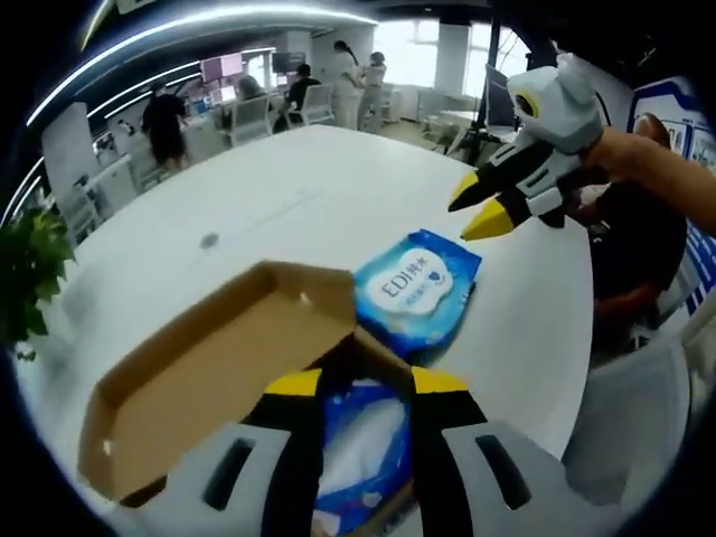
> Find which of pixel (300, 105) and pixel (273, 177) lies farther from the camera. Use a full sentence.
For pixel (300, 105) versus pixel (273, 177), the deeper object is pixel (300, 105).
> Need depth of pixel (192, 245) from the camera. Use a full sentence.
Pixel (192, 245) is at a depth of 34.1 centimetres.
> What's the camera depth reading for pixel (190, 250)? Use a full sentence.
Pixel (190, 250) appears at a camera distance of 33.4 centimetres.
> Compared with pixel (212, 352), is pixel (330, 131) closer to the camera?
No.
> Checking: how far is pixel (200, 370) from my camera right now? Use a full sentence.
Along the camera's viewing axis, pixel (200, 370) is 16.9 centimetres out.
